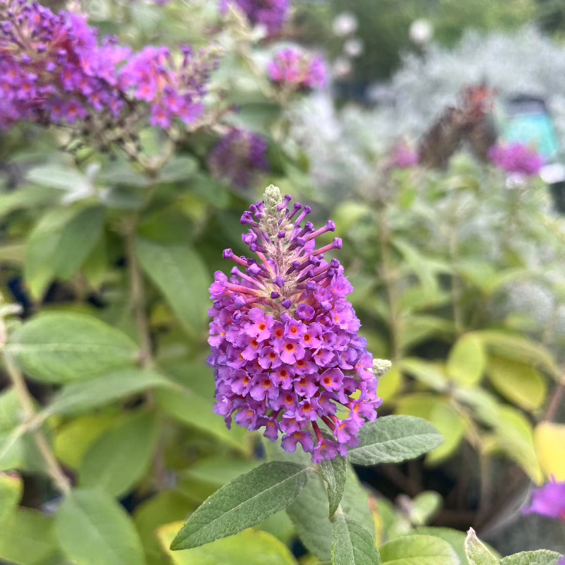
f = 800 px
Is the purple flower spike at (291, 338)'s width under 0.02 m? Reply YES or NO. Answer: NO
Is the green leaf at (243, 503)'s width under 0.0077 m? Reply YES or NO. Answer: NO
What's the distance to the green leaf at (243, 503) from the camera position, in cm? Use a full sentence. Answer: From where the picture was taken, the green leaf at (243, 503) is about 28.8 cm away.
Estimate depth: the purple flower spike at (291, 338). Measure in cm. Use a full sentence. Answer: The purple flower spike at (291, 338) is at a depth of 28.1 cm.
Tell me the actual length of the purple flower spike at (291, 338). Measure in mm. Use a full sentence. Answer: Taking its longest dimension, the purple flower spike at (291, 338) measures about 100 mm.
